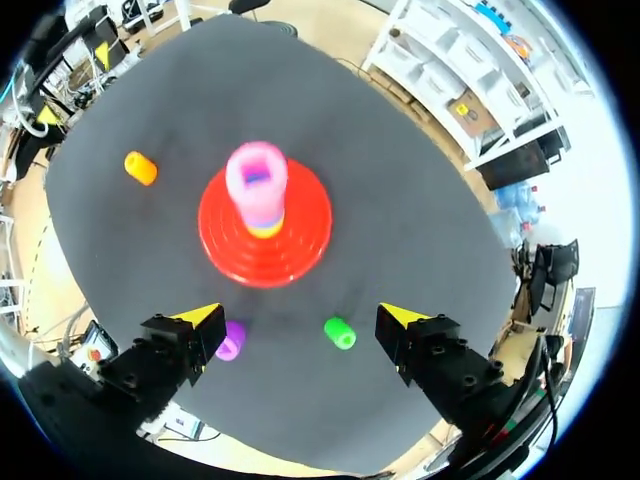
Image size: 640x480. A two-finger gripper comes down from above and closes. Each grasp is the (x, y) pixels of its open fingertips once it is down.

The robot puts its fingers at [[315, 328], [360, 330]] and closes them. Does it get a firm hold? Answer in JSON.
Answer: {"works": true}

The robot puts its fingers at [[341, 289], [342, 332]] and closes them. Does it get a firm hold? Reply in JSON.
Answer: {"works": false, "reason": "finger_hits_object"}

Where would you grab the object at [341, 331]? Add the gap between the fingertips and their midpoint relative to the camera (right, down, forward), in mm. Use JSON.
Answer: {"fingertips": [[323, 343], [351, 319]], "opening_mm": 48, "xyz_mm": [39, 125, 248]}

